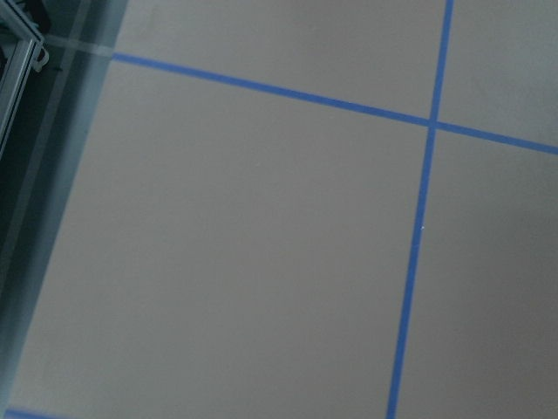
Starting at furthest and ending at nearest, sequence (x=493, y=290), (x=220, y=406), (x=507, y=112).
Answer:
(x=507, y=112), (x=493, y=290), (x=220, y=406)

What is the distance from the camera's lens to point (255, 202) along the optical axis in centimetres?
47.8

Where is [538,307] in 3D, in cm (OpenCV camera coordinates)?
(30.5, 11.4, 47.5)

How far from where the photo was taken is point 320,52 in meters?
0.510

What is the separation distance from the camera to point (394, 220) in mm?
482

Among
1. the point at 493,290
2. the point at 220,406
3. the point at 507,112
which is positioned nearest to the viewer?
the point at 220,406

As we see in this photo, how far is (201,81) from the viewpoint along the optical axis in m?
0.497

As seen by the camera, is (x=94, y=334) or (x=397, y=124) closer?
(x=94, y=334)

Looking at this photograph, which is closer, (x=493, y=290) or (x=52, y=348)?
(x=52, y=348)

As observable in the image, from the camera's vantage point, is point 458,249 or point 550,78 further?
point 550,78

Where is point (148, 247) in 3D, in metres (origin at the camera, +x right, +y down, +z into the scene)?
(-0.149, 0.042, 0.464)

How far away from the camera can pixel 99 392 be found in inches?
17.25

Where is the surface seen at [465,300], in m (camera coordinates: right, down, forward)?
(0.217, 0.104, 0.472)

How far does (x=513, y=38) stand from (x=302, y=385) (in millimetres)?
509

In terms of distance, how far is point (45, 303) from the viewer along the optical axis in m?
0.449

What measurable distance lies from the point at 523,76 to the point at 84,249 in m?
0.581

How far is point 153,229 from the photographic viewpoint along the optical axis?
0.467 m

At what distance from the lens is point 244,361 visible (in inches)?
17.72

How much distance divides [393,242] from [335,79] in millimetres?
213

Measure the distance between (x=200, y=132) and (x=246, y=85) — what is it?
0.270ft

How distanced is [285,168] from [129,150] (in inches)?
7.34

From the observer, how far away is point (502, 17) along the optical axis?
53.0 cm

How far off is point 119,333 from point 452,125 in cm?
46.4
